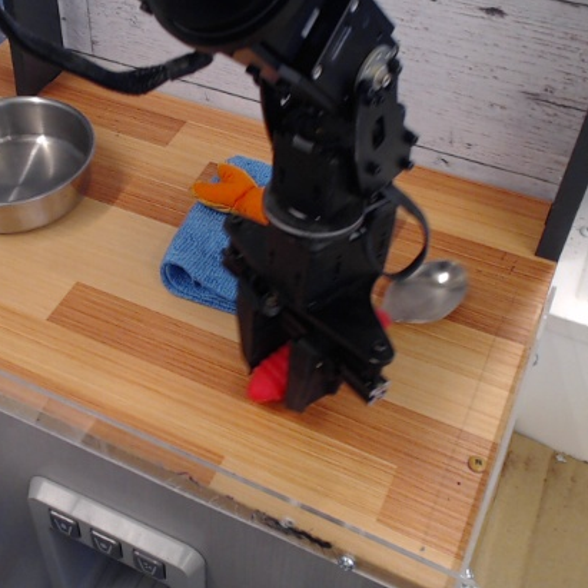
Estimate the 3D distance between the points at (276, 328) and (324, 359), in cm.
4.9
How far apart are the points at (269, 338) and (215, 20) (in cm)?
21.6
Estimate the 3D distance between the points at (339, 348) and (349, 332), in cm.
1.8
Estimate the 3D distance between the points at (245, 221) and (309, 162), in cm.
8.7
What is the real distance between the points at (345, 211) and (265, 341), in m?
0.100
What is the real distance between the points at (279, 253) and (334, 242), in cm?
2.6
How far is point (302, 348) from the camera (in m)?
0.365
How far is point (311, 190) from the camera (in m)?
0.321
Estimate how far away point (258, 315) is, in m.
0.392
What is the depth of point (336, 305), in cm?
35.9
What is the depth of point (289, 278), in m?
0.356
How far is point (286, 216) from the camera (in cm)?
33.1
